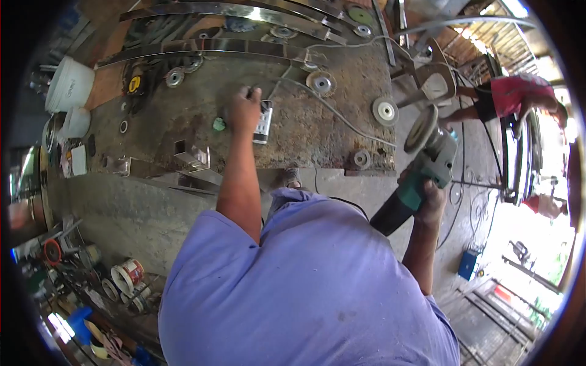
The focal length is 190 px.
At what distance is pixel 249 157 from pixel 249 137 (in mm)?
41

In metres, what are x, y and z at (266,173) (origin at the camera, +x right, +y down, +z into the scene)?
(-0.203, -0.085, 1.256)

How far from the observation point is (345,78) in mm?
522

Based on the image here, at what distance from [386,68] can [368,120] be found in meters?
0.235

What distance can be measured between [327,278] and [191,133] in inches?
21.90

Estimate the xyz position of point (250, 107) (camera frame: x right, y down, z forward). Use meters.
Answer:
(-0.098, -0.165, 0.363)

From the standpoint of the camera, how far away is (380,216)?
361 mm

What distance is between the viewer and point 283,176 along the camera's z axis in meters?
1.249

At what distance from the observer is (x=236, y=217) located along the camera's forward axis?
0.326m

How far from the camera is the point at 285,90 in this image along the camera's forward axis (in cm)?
51.3

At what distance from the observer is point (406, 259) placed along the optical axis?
1.166 ft

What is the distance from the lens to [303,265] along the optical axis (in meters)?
0.202

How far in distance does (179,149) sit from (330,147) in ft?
1.338

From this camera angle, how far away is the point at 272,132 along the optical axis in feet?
1.735

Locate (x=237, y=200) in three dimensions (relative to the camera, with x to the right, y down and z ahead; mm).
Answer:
(-110, 27, 334)

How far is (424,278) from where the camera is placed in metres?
0.307
